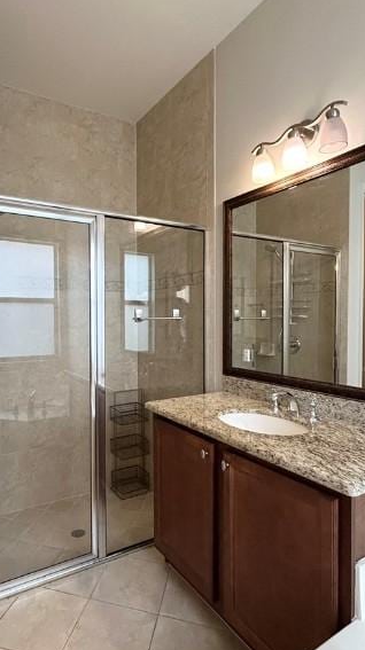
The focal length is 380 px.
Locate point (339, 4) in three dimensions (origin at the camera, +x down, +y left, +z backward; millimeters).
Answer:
(-1279, -625, -1517)

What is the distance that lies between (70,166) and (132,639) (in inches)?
110

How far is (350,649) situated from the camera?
877 mm

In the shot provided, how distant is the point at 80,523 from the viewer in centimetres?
226

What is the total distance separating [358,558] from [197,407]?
36.2 inches

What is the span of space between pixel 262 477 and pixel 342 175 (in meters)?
1.20

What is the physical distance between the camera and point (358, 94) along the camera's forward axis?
144 cm

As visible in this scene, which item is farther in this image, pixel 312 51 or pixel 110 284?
pixel 110 284

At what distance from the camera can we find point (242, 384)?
2.06 meters

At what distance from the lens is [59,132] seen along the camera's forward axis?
2.75m

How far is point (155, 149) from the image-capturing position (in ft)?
9.26

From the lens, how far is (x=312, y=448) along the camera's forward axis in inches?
47.4

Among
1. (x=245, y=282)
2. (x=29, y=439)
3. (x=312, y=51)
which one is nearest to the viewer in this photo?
(x=312, y=51)

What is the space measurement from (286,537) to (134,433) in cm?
159

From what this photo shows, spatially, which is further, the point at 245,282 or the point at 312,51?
the point at 245,282

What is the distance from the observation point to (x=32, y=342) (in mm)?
2388

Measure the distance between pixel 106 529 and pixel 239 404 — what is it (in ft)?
3.49

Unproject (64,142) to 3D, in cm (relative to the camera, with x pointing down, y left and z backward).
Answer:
(-130, 84, -278)

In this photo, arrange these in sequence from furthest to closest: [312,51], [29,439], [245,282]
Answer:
[29,439], [245,282], [312,51]

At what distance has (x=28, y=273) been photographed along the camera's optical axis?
7.66ft

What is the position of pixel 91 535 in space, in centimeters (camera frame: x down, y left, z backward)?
(117, 50, -214)

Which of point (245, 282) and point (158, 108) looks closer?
point (245, 282)

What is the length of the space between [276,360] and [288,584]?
0.95 m
